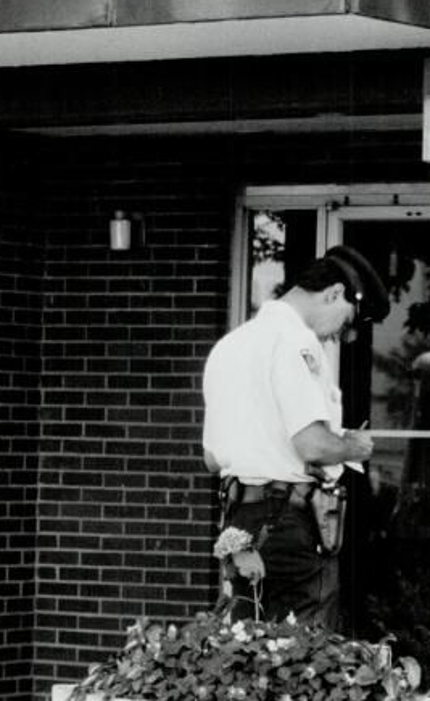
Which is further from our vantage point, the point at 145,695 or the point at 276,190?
the point at 276,190

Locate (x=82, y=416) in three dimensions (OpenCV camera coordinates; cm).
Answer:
(-66, 33, 1464)

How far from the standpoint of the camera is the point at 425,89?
10.6 meters

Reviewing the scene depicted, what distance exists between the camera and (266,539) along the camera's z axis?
966 centimetres

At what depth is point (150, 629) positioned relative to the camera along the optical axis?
8519 millimetres

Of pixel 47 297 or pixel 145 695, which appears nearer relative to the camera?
pixel 145 695

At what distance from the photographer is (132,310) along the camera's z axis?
571 inches

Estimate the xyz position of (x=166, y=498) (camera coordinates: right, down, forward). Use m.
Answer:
(-0.24, 0.73, 14.41)

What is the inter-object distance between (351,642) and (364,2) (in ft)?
8.31

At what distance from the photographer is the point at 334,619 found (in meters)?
10.1

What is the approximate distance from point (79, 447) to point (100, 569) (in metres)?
0.62

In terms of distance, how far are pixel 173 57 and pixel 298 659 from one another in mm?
3669

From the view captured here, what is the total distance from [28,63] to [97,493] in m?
3.50

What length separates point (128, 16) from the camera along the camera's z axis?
1050 cm

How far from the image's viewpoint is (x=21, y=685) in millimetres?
14651

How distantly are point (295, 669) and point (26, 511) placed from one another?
650 cm

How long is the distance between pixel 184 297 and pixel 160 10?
4058 millimetres

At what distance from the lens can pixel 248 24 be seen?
10.4m

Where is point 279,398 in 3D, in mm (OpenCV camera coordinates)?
(209, 156, 9504)

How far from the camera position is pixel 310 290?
32.0 ft

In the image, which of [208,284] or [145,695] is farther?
[208,284]
